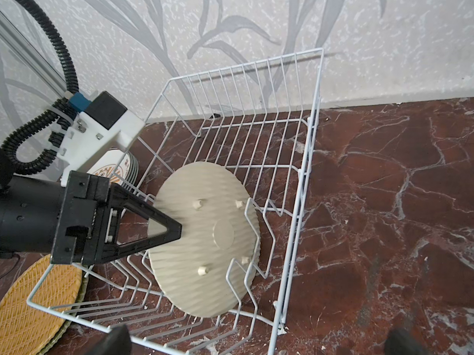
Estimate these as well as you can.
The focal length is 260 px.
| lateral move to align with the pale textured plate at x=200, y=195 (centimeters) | left by 6.8 |
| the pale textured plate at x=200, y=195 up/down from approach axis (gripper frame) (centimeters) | down by 5.5 |
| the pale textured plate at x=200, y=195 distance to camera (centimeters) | 31.1 |
